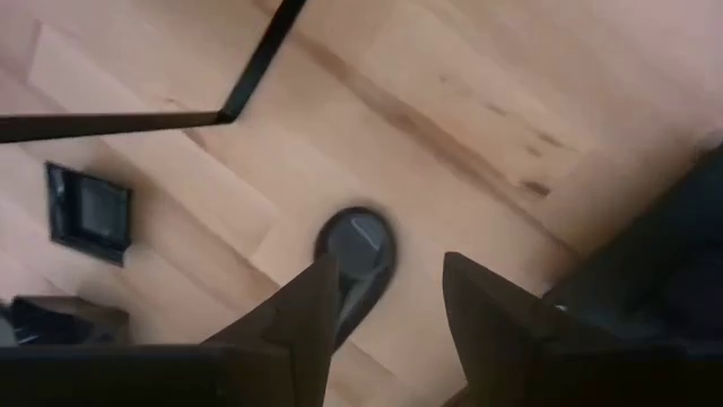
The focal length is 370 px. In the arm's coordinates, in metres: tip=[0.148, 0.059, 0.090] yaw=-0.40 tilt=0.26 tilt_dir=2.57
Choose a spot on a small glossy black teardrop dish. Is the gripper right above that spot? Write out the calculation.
Small glossy black teardrop dish: pixel (356, 251)
Spot straight below the gripper: (424, 184)
Offset right in the image ~ -0.037 m
Offset up in the image ~ -0.042 m
Image right, in the arm's axes = (cos(yaw), sin(yaw)) = (cos(-0.40), sin(-0.40)) = (0.921, -0.389)
Image up, in the arm's axes = (-sin(yaw), cos(yaw)) = (0.389, 0.921)
Move = offset right * image right + offset up * image up = -0.037 * (0.921, -0.389) + (-0.042) * (0.389, 0.921) = (-0.050, -0.024) m
Goal = tip + move = (0.148, 0.059) + (-0.050, -0.024) = (0.098, 0.035) m
Distance to move = sqrt((-0.050)**2 + (-0.024)**2) = 0.055 m
Lined up (within 0.02 m)? 0.055 >= 0.02, so no
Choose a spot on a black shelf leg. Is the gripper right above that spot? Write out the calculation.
Black shelf leg: pixel (262, 62)
Spot straight below the gripper: (424, 184)
Offset right in the image ~ -0.093 m
Offset up in the image ~ 0.065 m
Image right, in the arm's axes = (cos(yaw), sin(yaw)) = (cos(-0.40), sin(-0.40)) = (0.921, -0.389)
Image up, in the arm's axes = (-sin(yaw), cos(yaw)) = (0.389, 0.921)
Move = offset right * image right + offset up * image up = -0.093 * (0.921, -0.389) + 0.065 * (0.389, 0.921) = (-0.060, 0.096) m
Goal = tip + move = (0.148, 0.059) + (-0.060, 0.096) = (0.088, 0.155) m
Distance to move = sqrt((-0.060)**2 + 0.096**2) = 0.113 m
Lined up (within 0.02 m)? 0.113 >= 0.02, so no
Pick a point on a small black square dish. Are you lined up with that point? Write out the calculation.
Small black square dish: pixel (92, 211)
Spot straight below the gripper: (424, 184)
Offset right in the image ~ -0.224 m
Offset up in the image ~ -0.030 m
Image right, in the arm's axes = (cos(yaw), sin(yaw)) = (cos(-0.40), sin(-0.40)) = (0.921, -0.389)
Image up, in the arm's axes = (-sin(yaw), cos(yaw)) = (0.389, 0.921)
Move = offset right * image right + offset up * image up = -0.224 * (0.921, -0.389) + (-0.030) * (0.389, 0.921) = (-0.218, 0.060) m
Goal = tip + move = (0.148, 0.059) + (-0.218, 0.060) = (-0.070, 0.119) m
Distance to move = sqrt((-0.218)**2 + 0.060**2) = 0.226 m
Lined up (within 0.02 m)? 0.226 >= 0.02, so no
